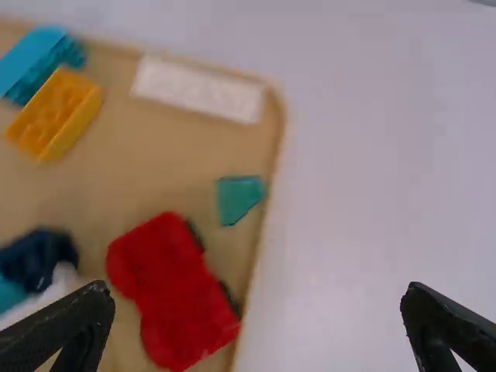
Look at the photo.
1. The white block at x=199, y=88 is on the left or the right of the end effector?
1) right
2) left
2)
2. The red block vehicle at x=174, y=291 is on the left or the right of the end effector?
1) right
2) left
2)
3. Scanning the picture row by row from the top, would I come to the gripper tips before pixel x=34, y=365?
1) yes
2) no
1)
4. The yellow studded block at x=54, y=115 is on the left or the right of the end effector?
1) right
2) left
2)
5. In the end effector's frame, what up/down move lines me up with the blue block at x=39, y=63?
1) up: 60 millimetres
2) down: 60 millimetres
1)
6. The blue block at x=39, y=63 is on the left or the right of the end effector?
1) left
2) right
1)
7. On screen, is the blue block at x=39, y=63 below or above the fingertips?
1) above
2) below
1)
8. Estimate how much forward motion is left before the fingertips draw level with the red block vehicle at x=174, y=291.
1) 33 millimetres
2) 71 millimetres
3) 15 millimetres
2)
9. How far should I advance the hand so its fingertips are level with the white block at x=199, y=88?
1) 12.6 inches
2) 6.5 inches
2)
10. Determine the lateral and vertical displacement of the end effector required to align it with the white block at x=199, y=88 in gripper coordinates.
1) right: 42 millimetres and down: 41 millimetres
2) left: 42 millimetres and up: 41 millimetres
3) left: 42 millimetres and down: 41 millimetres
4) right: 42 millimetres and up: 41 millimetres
2)
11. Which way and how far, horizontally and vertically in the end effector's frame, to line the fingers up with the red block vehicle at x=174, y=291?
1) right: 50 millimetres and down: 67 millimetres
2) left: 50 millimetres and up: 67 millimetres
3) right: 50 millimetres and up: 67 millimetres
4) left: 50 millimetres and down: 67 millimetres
4)
